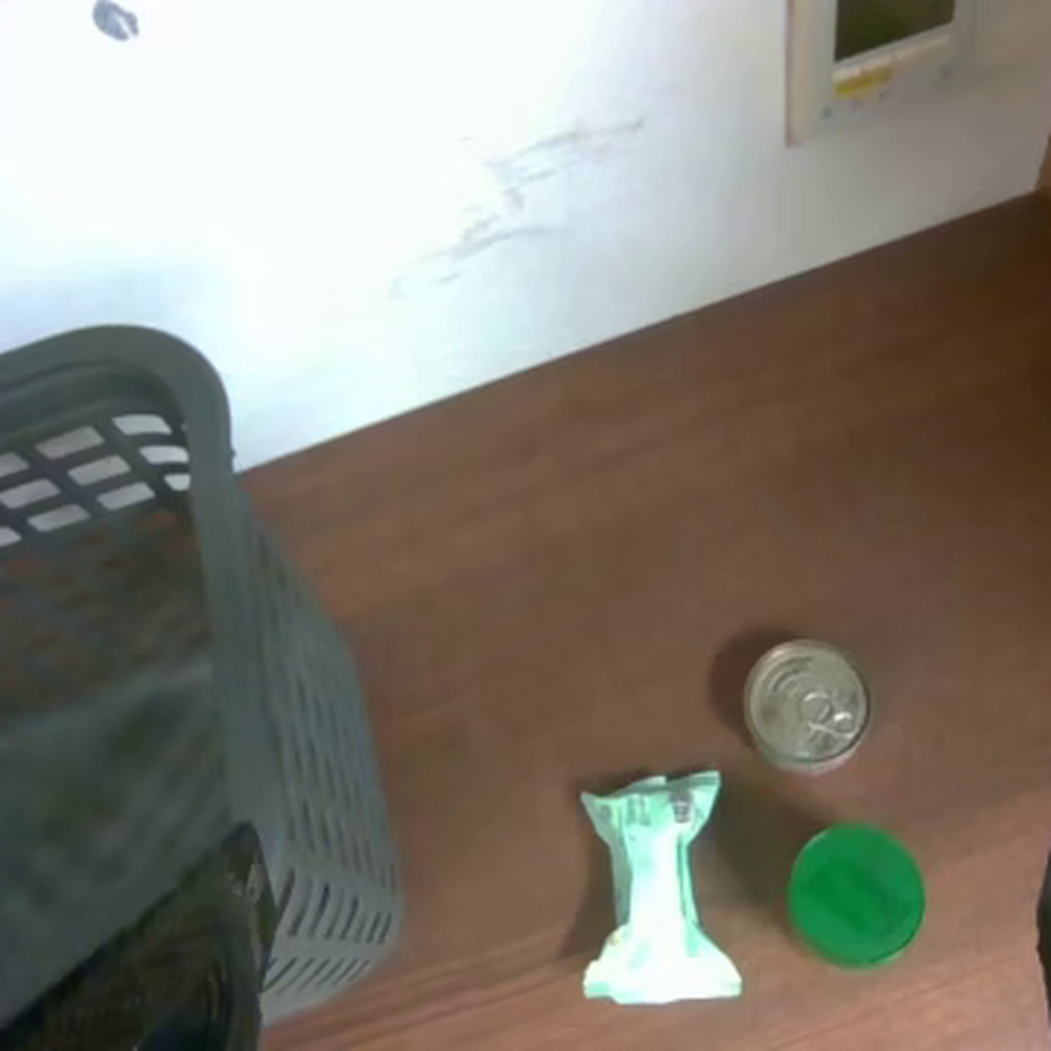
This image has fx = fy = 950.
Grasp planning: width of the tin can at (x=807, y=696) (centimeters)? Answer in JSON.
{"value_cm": 7.2}
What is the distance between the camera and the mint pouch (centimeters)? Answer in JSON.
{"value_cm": 49.8}
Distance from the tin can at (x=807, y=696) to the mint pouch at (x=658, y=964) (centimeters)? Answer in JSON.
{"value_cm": 17.0}
